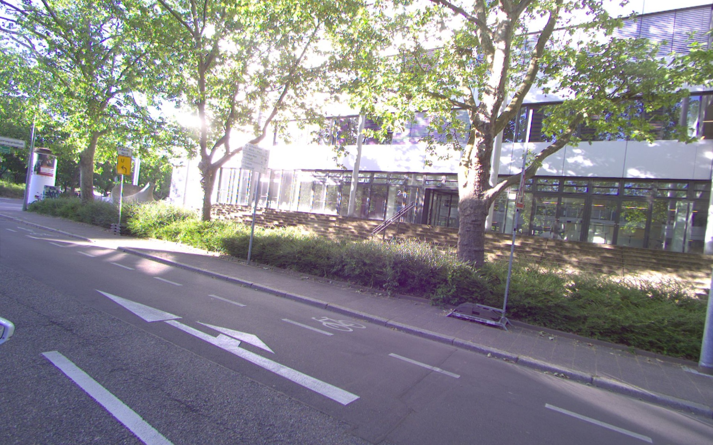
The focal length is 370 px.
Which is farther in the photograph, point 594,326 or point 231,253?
point 231,253

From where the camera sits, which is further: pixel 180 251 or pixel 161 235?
pixel 161 235

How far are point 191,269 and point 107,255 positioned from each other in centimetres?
266

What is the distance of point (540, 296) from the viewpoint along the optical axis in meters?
7.56

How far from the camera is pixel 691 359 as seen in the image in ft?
20.0

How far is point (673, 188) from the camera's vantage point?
18.7 m

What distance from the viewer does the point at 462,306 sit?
7571 millimetres

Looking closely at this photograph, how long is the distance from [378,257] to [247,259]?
471 cm

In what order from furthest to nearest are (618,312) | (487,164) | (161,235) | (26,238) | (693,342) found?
(161,235)
(26,238)
(487,164)
(618,312)
(693,342)

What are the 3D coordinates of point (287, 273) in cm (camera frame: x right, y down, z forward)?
(-206, 115, 1060)

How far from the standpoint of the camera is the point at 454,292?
26.4ft

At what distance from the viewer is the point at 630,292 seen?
7.54 meters

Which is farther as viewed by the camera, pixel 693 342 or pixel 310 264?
pixel 310 264

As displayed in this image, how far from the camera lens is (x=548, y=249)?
557 inches

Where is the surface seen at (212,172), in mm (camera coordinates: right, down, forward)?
(-5584, -2197, 14034)

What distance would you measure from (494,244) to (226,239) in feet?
34.4

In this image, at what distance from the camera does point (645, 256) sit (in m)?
13.1

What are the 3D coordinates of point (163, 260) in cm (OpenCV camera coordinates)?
(-562, 78, 1059)

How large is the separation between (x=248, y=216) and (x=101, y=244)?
409 inches

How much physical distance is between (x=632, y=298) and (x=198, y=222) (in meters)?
13.4

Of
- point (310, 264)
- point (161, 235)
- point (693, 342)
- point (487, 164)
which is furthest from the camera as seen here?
point (161, 235)

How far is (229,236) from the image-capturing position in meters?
12.6

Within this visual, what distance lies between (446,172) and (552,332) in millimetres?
15629
